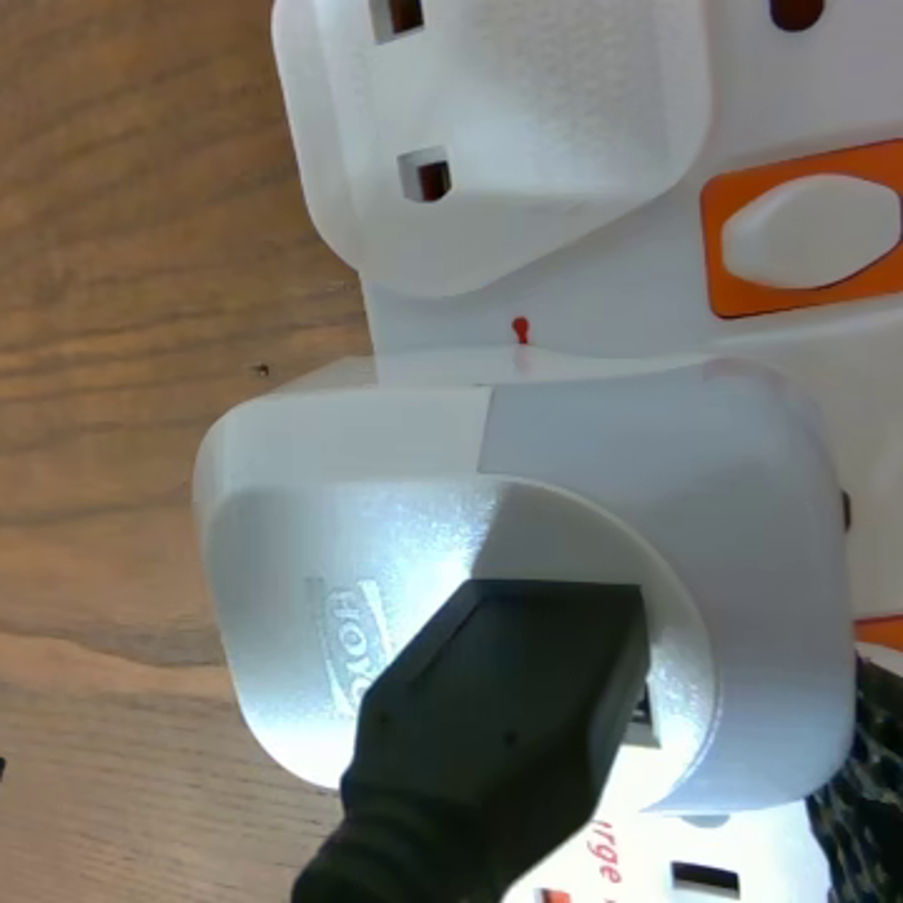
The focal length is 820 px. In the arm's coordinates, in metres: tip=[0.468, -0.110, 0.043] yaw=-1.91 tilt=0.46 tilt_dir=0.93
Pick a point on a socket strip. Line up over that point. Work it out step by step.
Socket strip: at (889, 400)
Going straight down, the gripper lands at: (352, 746)
Gap right in the image ≈ 0.050 m
Gap up in the image ≈ 0.041 m
Image right, in the arm's axes = (cos(yaw), sin(yaw)) = (cos(-1.91), sin(-1.91)) = (-0.333, -0.943)
Image up, in the arm's axes = (-sin(yaw), cos(yaw)) = (0.943, -0.333)
Move = gap right × image right + gap up × image up = 0.050 × (-0.333, -0.943) + 0.041 × (0.943, -0.333) = (0.022, -0.061) m
Goal = tip + move = (0.468, -0.110) + (0.022, -0.061) = (0.490, -0.171) m
Length of the move = √(0.022² + (-0.061)²) = 0.065 m
Lined up before the move (within 0.02 m)? 0.065 ≥ 0.02, so no
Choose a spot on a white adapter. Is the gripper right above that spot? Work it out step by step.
White adapter: at (560, 543)
Going straight down, the gripper lands at: (352, 746)
Gap right in the image ≈ 0.023 m
Gap up in the image ≈ 0.033 m
Image right, in the arm's axes = (cos(yaw), sin(yaw)) = (cos(-1.91), sin(-1.91)) = (-0.333, -0.943)
Image up, in the arm's axes = (-sin(yaw), cos(yaw)) = (0.943, -0.333)
Move = gap right × image right + gap up × image up = 0.023 × (-0.333, -0.943) + 0.033 × (0.943, -0.333) = (0.023, -0.033) m
Goal = tip + move = (0.468, -0.110) + (0.023, -0.033) = (0.491, -0.143) m
Length of the move = √(0.023² + (-0.033)²) = 0.040 m
Lined up (within 0.02 m)? 0.040 ≥ 0.02, so no
